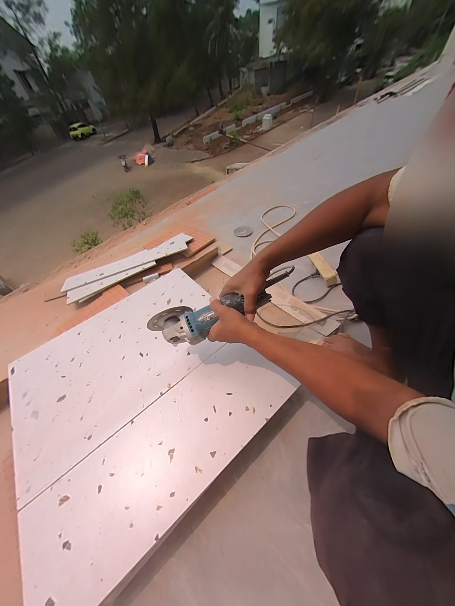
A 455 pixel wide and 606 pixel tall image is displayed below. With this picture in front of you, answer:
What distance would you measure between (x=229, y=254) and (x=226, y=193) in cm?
93.3

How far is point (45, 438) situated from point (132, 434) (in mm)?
201

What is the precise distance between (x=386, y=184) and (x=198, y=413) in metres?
0.55

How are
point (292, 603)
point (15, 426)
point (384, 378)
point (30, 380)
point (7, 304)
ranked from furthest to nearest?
point (7, 304)
point (30, 380)
point (15, 426)
point (292, 603)
point (384, 378)

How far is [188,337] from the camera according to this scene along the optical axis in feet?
1.36

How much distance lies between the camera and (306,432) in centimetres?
50.5

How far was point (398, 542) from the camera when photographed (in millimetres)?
150

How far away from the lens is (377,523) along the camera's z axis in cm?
15.9

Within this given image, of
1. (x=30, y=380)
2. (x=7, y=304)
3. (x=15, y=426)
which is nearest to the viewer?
(x=15, y=426)

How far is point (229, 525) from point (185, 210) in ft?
4.98

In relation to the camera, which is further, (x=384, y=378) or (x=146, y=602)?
(x=146, y=602)

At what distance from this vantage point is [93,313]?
78.3cm

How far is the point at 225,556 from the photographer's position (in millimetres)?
395

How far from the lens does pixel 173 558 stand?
396 millimetres

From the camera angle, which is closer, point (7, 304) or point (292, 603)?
point (292, 603)

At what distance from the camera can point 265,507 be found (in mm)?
430

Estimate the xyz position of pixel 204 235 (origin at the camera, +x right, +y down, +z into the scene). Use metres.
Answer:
(-0.126, -0.369, 1.096)

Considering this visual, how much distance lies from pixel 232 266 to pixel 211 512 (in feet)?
2.56

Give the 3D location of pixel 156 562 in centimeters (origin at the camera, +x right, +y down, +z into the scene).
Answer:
(-13.9, 50.8, 39.2)

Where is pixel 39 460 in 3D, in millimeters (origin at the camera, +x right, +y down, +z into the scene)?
(-399, 334, 424)

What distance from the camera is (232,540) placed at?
40.6cm

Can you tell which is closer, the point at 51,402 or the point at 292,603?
the point at 292,603

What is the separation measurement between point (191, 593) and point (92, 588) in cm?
18.2
